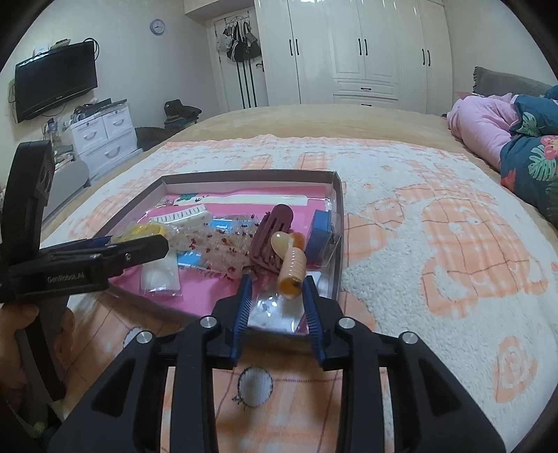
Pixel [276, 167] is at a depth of 15.4in.
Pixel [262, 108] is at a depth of 55.1in.
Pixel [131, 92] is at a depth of 56.4in.
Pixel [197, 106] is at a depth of 99.6in.
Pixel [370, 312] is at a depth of 5.9in.
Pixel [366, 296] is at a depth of 6.4in.
